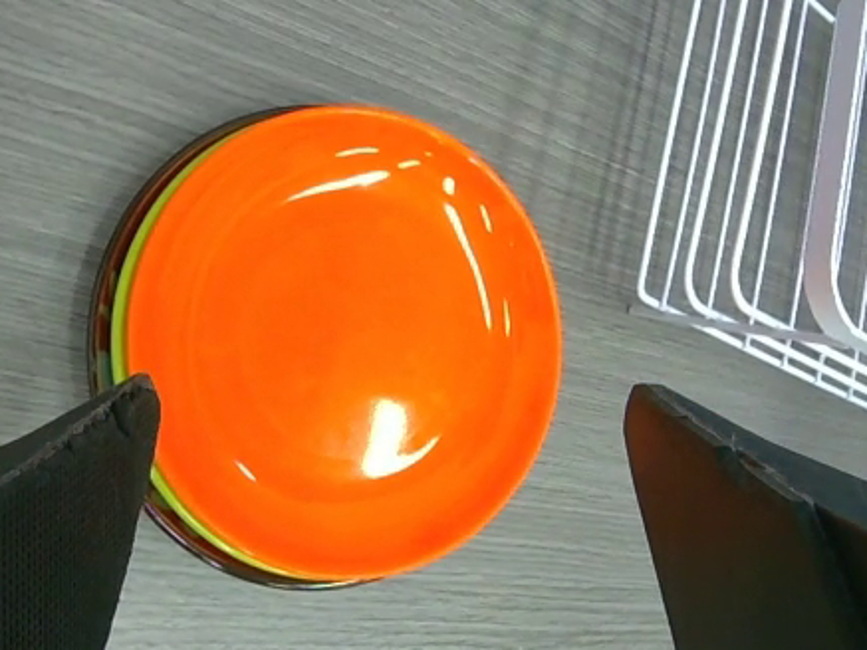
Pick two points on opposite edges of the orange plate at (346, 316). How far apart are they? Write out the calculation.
Physical size ≈ 15.1 cm
Opposite edges: (281, 115), (411, 567)
Size in pixels = √((411 - 281)² + (567 - 115)²) = 470 px
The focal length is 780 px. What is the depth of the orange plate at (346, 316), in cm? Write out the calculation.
Distance = focal length · physical size / size in pixels = 780 · 15.1 / 470 = 25.1 cm
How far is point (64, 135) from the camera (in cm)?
23.5
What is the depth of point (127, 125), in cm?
24.4
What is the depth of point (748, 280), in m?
0.399
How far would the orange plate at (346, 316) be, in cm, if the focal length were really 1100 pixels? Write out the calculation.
Distance = focal length · physical size / size in pixels = 1100 · 15.1 / 470 = 35.3 cm
